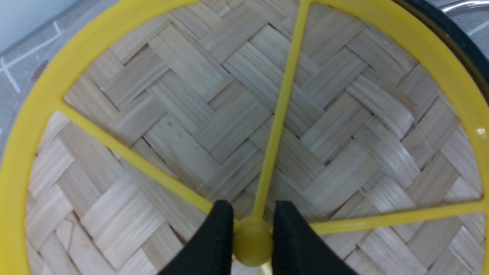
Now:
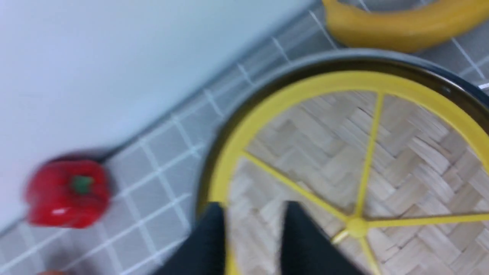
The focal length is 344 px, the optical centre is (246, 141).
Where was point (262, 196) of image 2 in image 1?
[88, 185]
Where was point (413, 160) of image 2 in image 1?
[356, 115]
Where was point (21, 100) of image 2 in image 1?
out of view
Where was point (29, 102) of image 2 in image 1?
out of view
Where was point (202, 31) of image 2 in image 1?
out of view
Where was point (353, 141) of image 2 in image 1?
[255, 81]
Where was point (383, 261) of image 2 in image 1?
out of view
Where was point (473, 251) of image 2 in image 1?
[446, 267]
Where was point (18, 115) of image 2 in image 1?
out of view
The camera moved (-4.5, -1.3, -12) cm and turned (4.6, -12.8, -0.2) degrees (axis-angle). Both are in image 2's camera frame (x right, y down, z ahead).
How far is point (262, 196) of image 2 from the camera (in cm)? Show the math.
In image 1: (88, 185)
Lens distortion: small
Without the rotation = (88, 185) rotated by (-4.6, 12.8, 0.2) degrees = (172, 209)
Shift in x = 172 - 262 = -90 px
Pixels from centre = 172 - 246 = -74 px
Depth = (focal length * move right - pixels from centre * move ahead) / shift = (344 * (-4.5) - (-74) * (-12)) / (-90) = (-1548 - 888) / (-90) = -2436 / (-90) = 27.1 cm
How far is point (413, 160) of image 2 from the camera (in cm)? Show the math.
In image 1: (356, 115)
Lens distortion: small
Without the rotation = (356, 115) rotated by (-4.6, 12.8, 0.2) degrees = (448, 142)
Shift in x = 448 - 413 = 35 px
Pixels from centre = 448 - 246 = 202 px
Depth = (focal length * move right - pixels from centre * move ahead) / shift = (344 * (-4.5) - 202 * (-12)) / 35 = (-1548 - (-2424)) / 35 = 876 / 35 = 25.0 cm
